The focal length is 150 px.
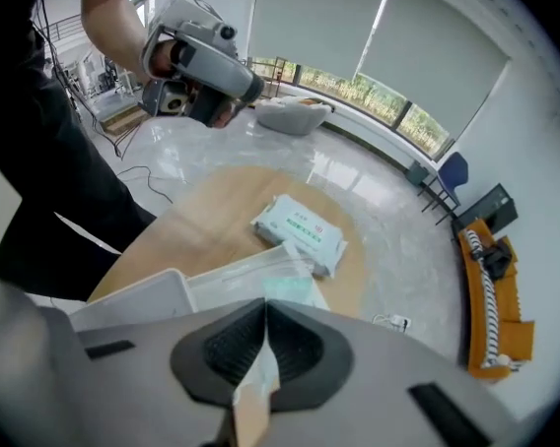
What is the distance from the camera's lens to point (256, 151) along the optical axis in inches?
53.56

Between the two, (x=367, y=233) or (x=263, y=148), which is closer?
(x=367, y=233)

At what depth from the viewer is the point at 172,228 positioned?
29.9 centimetres

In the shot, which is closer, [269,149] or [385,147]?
[269,149]

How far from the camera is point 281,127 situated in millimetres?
1614

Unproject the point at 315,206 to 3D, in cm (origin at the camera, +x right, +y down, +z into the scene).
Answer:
(10.4, -5.1, 43.5)

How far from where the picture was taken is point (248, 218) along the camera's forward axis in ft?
1.182

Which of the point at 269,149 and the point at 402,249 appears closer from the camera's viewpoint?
the point at 402,249

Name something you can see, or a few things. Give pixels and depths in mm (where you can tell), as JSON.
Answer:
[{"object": "small package", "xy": [279, 273]}, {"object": "bench", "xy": [198, 209], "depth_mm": 343}, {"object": "white container", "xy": [129, 297]}]

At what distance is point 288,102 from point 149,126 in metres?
1.777

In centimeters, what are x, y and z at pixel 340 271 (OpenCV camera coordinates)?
(14.8, 11.5, 33.8)

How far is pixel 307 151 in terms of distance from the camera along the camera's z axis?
5.130 feet

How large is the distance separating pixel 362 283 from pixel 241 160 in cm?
126.4

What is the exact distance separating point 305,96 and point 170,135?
195.8 centimetres

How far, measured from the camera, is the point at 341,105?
6.224ft

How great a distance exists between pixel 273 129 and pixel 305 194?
5.376 feet

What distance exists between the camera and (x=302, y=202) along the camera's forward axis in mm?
430

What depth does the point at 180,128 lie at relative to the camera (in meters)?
1.368
